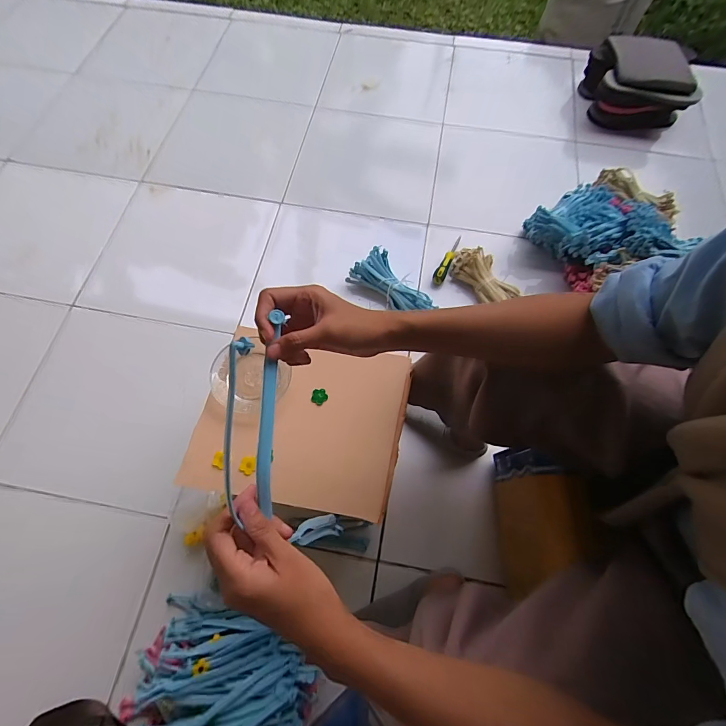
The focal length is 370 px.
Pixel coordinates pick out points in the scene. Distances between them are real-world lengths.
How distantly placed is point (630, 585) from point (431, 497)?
379 mm

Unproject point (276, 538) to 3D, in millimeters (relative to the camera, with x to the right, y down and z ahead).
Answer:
(-64, 128, 270)

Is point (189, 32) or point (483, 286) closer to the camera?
point (483, 286)

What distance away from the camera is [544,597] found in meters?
0.368

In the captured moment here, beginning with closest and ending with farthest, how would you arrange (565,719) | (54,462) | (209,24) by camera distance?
(565,719) → (54,462) → (209,24)

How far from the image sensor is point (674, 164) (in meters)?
1.073

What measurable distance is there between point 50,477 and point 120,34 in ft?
4.635

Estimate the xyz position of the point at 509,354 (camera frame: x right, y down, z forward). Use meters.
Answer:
(0.139, -0.008, 0.351)

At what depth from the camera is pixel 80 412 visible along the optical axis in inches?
29.93

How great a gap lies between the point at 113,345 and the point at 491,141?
1.109 m

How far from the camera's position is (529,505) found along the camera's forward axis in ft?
1.843

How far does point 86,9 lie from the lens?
1308 mm

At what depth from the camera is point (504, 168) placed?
1.123 meters

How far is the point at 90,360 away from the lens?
30.82 inches

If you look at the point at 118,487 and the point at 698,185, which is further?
the point at 698,185

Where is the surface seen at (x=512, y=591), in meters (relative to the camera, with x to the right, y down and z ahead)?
(0.261, 0.398, 0.644)

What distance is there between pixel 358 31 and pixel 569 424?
139.1 centimetres

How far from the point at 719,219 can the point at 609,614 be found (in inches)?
52.82

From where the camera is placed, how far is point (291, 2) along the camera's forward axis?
165.9 cm

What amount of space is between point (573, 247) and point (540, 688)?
79.2cm

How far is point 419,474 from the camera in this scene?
0.730m

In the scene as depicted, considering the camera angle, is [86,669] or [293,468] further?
[86,669]

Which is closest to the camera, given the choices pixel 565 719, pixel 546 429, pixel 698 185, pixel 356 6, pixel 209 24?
pixel 565 719
